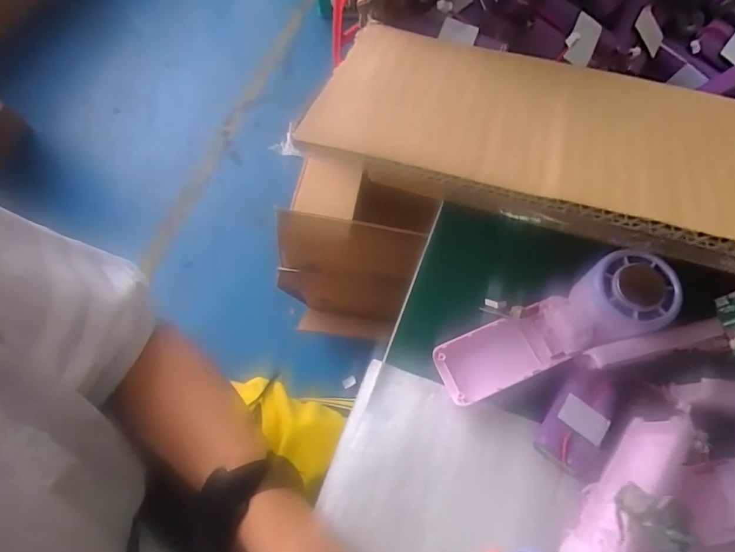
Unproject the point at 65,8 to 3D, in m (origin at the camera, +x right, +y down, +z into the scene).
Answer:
(-1.011, -0.895, 1.501)

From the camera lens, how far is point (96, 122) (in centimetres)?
139.3

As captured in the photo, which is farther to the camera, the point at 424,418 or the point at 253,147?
the point at 253,147

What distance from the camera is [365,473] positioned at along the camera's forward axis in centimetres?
30.0

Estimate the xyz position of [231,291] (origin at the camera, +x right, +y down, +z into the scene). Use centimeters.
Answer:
(-36.6, 4.0, 121.0)

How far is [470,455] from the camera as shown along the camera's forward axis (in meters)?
0.297

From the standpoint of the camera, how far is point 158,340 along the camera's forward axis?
0.333 metres

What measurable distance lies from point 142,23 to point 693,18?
69.93 inches

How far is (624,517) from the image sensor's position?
0.744ft

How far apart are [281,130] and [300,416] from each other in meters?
0.940

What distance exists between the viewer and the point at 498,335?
31.5 centimetres

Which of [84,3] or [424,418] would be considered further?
[84,3]

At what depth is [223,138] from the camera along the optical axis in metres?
1.279

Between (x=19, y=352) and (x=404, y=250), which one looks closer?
(x=19, y=352)

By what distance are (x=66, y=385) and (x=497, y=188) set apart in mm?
278

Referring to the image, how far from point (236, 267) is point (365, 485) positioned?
3.258ft

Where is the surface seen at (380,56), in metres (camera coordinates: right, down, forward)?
(0.006, -0.103, 0.211)

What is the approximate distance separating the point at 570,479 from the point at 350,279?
1.637 feet

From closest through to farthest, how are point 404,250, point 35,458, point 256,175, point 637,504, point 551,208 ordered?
1. point 551,208
2. point 637,504
3. point 35,458
4. point 404,250
5. point 256,175

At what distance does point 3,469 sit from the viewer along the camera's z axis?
225 mm

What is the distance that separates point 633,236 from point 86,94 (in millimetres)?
1693

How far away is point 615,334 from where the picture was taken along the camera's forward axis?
12.01 inches

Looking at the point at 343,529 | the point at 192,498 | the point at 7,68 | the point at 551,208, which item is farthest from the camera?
the point at 7,68
